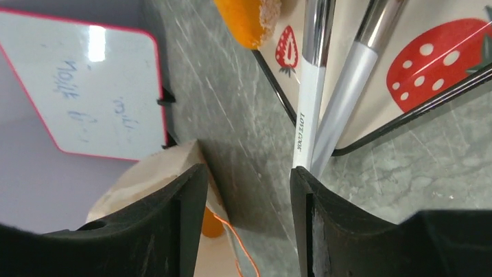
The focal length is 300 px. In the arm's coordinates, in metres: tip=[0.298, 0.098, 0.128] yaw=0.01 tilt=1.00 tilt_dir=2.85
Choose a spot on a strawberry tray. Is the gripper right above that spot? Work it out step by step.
Strawberry tray: at (470, 32)
Where the gripper would land: (390, 108)
Gap right in the picture ≈ 0.028 m
Gap up in the picture ≈ 0.057 m
Picture right, in the arm's axes = (cos(yaw), sin(yaw)) = (cos(0.01), sin(0.01)) = (1.000, 0.010)
Picture up, in the arm's axes = (-sin(yaw), cos(yaw)) = (-0.010, 1.000)
Move = gap right * picture right + gap up * picture up = 0.028 * (1.000, 0.010) + 0.057 * (-0.010, 1.000) = (0.027, 0.057) m
New position = tip + move = (0.298, 0.098) + (0.027, 0.057) = (0.325, 0.155) m
Distance to move = sqrt(0.027^2 + 0.057^2) = 0.063 m
Lined up (within 0.02 m)? 0.063 >= 0.02, so no
